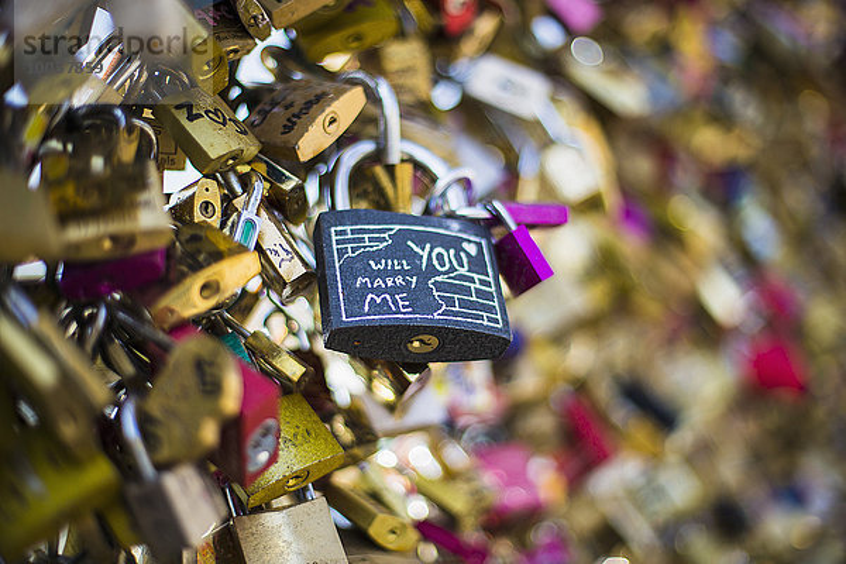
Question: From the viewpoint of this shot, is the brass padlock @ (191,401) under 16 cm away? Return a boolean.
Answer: False

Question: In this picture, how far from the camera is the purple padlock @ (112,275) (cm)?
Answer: 27.6

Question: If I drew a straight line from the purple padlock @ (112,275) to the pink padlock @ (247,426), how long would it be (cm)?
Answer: 5.4

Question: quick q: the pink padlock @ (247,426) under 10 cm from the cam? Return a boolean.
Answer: False

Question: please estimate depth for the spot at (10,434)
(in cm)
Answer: 25.6

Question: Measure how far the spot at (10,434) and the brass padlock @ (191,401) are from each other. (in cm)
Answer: 4.5

